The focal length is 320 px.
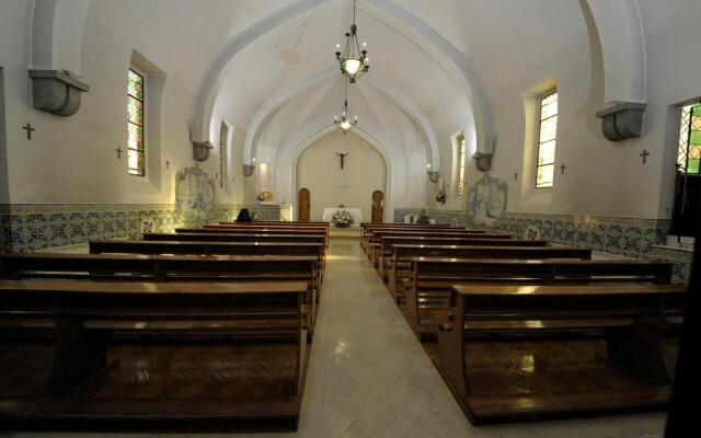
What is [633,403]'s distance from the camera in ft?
6.61

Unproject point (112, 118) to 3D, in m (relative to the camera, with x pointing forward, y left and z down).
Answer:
(4.89, 3.69, -1.55)

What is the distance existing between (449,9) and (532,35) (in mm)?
2004

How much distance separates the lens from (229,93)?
922 centimetres

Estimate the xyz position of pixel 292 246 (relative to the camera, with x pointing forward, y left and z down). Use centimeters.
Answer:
(402, 73, 36)

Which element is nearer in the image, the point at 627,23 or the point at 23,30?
the point at 23,30

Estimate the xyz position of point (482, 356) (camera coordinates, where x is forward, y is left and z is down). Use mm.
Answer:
(2713, -1133, 1180)

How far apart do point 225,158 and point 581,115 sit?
9386mm

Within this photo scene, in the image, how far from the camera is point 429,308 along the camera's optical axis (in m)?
3.74

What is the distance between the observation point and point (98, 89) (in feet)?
15.0

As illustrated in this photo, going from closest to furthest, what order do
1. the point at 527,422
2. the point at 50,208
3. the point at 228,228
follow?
the point at 527,422 < the point at 50,208 < the point at 228,228

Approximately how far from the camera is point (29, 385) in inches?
83.1

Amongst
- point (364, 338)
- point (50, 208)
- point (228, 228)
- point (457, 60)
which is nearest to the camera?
point (364, 338)

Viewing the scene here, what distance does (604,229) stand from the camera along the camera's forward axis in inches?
182

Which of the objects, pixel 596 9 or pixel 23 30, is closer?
pixel 23 30

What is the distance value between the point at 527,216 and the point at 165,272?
6.54 meters

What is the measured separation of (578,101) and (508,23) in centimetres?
231

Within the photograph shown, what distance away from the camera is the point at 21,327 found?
7.32 ft

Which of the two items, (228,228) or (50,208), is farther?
(228,228)

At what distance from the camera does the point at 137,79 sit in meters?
6.13

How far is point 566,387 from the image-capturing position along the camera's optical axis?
2.27 m

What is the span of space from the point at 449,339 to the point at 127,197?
18.2ft

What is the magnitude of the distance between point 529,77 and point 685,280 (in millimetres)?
4727
